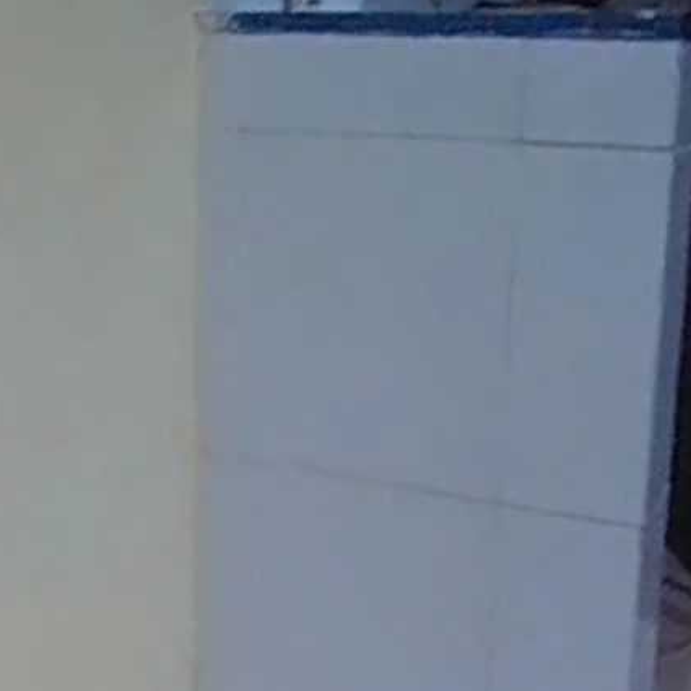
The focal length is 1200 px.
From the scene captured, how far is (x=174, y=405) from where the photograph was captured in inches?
42.34

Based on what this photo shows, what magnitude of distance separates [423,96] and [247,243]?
0.30m

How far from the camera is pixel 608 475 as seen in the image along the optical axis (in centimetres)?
102.3

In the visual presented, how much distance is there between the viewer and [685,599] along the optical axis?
120.2cm

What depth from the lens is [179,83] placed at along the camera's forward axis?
102.0cm

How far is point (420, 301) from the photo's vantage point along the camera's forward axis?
1.16 metres

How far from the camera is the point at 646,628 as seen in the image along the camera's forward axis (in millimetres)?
1150

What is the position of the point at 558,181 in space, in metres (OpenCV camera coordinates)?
(0.170, -0.131, 0.958)

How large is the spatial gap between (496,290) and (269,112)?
11.46 inches

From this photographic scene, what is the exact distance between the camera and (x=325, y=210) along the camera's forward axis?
46.56 inches

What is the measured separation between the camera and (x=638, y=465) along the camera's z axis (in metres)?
0.99

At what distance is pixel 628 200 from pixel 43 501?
0.55m

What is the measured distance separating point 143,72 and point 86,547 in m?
0.41

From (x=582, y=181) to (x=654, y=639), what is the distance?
0.47 meters

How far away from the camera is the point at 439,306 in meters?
1.14

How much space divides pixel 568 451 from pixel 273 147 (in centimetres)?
41.3

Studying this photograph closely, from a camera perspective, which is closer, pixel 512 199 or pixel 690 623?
pixel 512 199

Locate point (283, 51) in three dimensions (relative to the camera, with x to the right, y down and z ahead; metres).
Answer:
(-0.058, -0.276, 1.116)

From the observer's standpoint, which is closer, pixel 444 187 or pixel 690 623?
pixel 444 187

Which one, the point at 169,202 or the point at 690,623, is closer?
the point at 169,202

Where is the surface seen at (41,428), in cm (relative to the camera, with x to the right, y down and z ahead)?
(-26.4, 7.2, 103.1)
